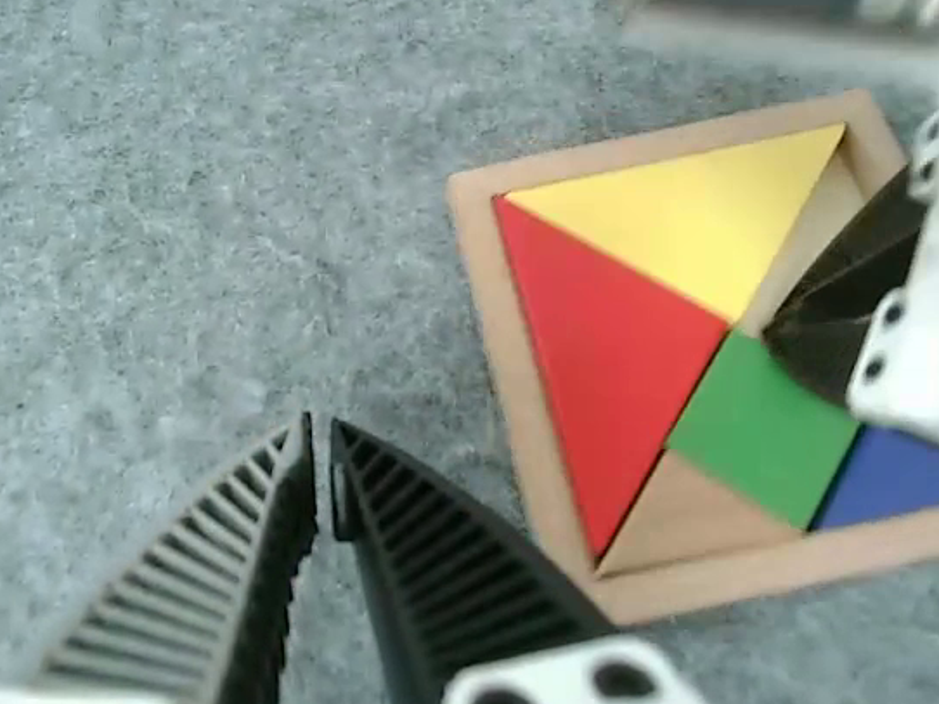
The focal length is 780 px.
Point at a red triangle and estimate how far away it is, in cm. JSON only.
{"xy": [621, 345], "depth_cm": 18.8}
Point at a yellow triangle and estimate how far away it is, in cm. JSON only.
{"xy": [702, 221], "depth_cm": 19.8}
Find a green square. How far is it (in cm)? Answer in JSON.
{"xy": [771, 441], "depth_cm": 18.0}
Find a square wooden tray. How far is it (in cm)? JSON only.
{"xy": [868, 156], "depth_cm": 19.9}
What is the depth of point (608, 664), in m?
0.075
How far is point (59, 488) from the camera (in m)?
0.181
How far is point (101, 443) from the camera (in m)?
0.184
